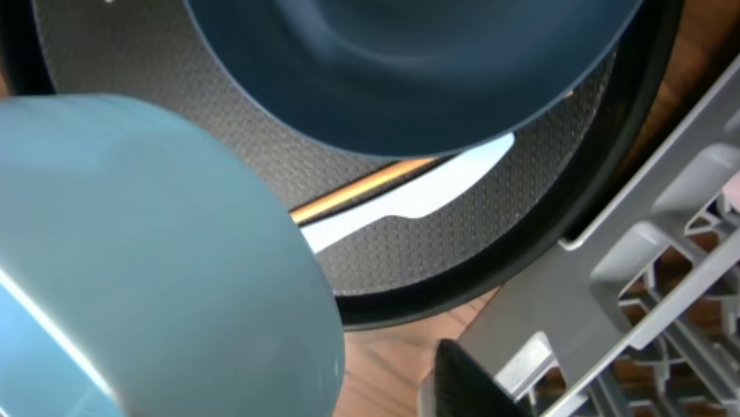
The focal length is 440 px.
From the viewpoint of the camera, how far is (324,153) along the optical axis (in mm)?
263

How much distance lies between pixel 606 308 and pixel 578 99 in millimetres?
108

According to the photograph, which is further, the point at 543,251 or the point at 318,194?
the point at 318,194

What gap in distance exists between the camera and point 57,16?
255 mm

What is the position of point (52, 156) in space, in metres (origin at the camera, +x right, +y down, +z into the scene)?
(-0.051, -0.008, 0.068)

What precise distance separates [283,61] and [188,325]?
0.192 metres

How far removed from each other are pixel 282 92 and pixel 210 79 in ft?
0.212

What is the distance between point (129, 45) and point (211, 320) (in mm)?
249

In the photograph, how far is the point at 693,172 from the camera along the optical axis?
187 mm

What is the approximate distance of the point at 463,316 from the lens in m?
0.295

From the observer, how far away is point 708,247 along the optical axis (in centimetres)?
25.2

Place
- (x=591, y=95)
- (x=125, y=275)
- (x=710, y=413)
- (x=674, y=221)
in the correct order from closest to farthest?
(x=125, y=275) → (x=674, y=221) → (x=591, y=95) → (x=710, y=413)

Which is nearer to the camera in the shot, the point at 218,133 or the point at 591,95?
the point at 591,95

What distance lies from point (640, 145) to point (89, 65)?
321mm

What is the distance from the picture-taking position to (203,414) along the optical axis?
61mm

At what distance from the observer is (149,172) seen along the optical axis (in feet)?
0.253

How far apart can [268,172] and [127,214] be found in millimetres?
206

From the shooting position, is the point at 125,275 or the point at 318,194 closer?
the point at 125,275

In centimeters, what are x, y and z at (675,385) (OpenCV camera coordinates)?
(19.2, 11.1, 28.1)

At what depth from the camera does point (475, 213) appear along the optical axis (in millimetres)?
263

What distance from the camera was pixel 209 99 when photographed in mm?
261

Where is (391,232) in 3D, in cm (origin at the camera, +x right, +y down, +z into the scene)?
(1.3, 1.5, 27.5)

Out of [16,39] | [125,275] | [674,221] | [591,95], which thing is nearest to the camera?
[125,275]
